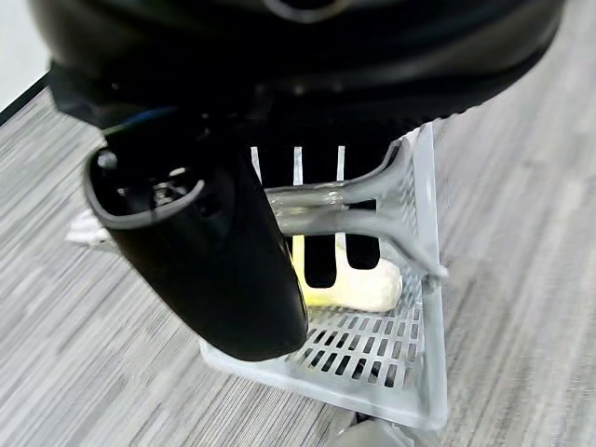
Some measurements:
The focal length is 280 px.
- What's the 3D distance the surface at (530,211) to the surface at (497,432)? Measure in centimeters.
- 45.1 cm
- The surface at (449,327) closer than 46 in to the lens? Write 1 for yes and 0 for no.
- 1
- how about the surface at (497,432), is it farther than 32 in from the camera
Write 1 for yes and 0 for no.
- 0
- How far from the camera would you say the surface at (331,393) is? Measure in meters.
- 0.291 m
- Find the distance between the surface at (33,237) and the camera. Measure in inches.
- 42.6 in
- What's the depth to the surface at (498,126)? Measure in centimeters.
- 76.3 cm
